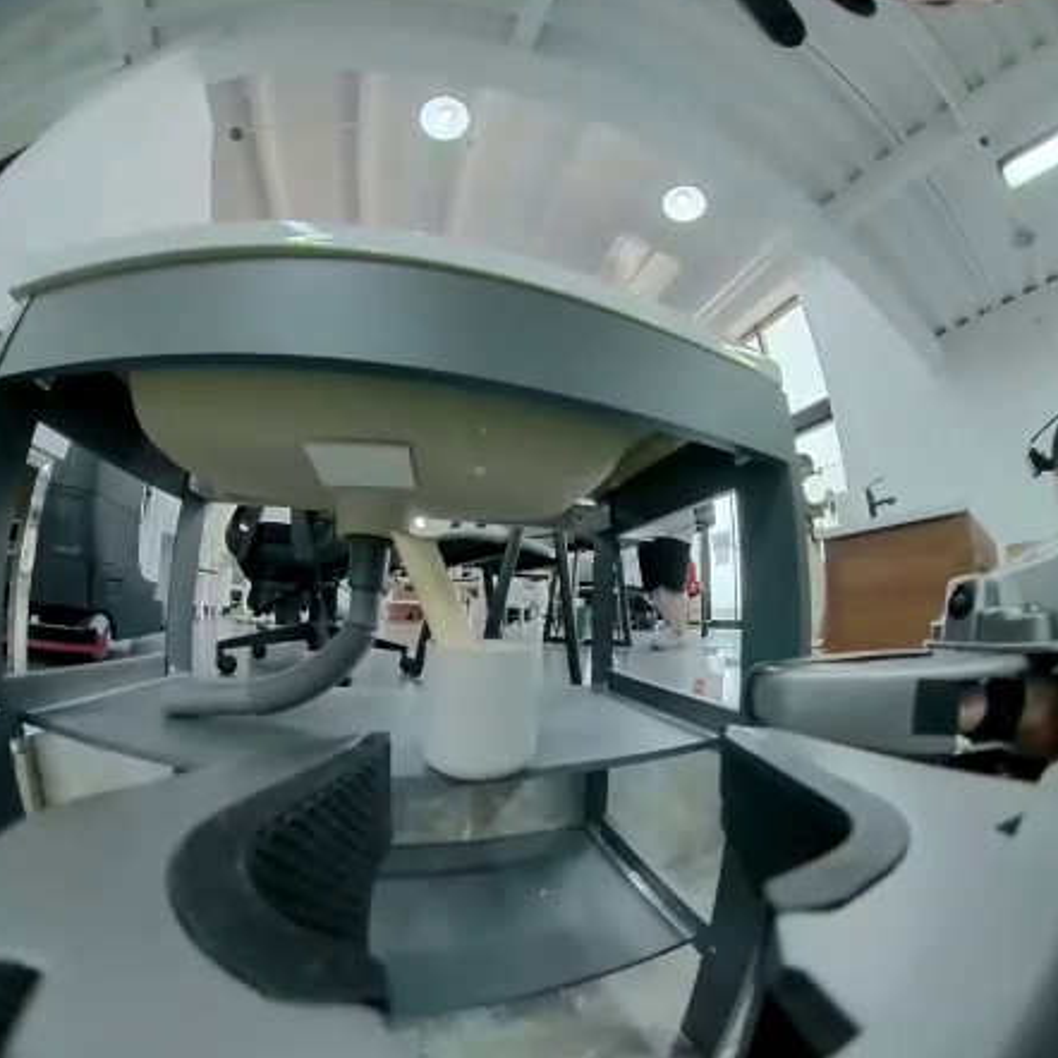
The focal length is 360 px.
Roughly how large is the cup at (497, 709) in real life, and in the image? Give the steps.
Physical size: about 7.9 cm
Endpoints: (424, 709), (537, 709)
Size in the image = 537 - 424 = 113 px
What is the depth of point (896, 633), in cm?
66.6
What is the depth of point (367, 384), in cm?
20.9
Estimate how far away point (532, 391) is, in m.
0.21
